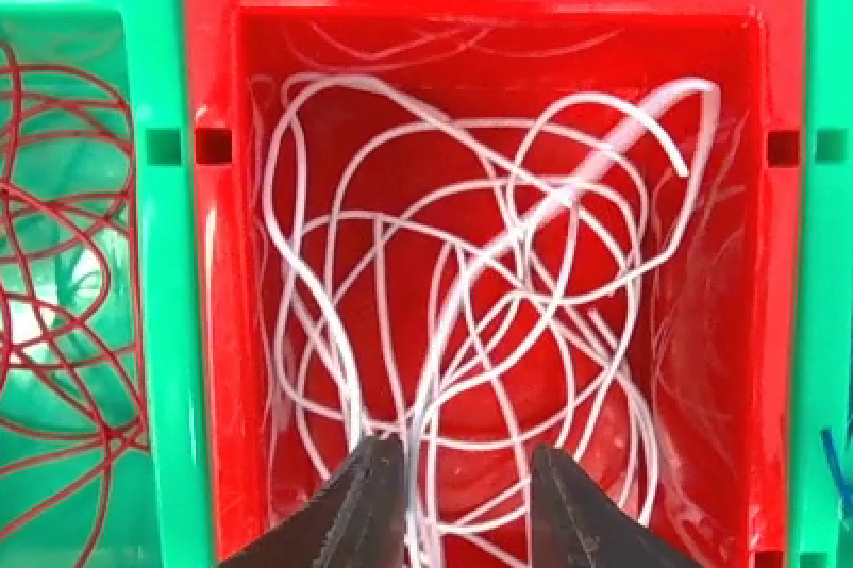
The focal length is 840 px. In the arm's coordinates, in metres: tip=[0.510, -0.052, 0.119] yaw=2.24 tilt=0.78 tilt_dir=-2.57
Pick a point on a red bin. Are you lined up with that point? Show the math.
Red bin: at (475, 37)
Where the gripper would land if lowered straight down: (436, 390)
Error right in the image ≈ 0.005 m
Error up in the image ≈ 0.082 m
Image right, in the arm's axes = (cos(yaw), sin(yaw)) = (cos(2.24), sin(2.24)) = (-0.620, 0.784)
Image up, in the arm's axes = (-sin(yaw), cos(yaw)) = (-0.784, -0.620)
Move = error right · image right + error up · image up = 0.005 · (-0.620, 0.784) + 0.082 · (-0.784, -0.620) = (-0.067, -0.047) m
Target = tip + move = (0.510, -0.052) + (-0.067, -0.047) = (0.443, -0.099) m
Length of the move = √((-0.067)² + (-0.047)²) = 0.082 m
Lined up (within 0.02 m)? 0.082 ≥ 0.02, so no
